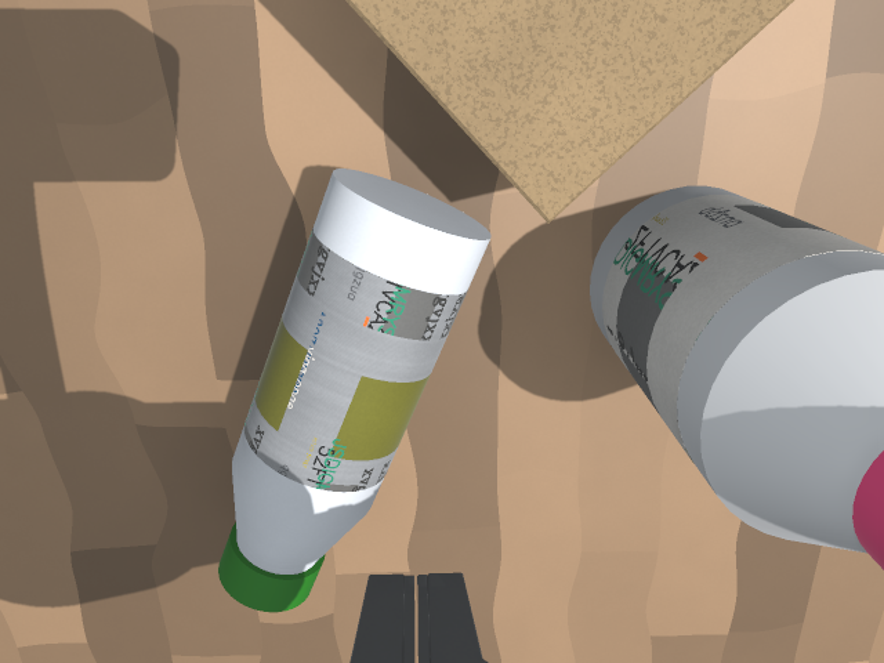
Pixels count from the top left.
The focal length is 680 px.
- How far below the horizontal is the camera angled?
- ~68 deg
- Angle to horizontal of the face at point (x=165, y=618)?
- ~0 deg
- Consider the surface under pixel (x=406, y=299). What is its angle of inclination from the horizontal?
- ~14 deg
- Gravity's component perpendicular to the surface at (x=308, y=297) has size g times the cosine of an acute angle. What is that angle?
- ~50 deg
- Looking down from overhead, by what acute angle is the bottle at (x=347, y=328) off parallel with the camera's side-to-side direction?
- ~68 deg
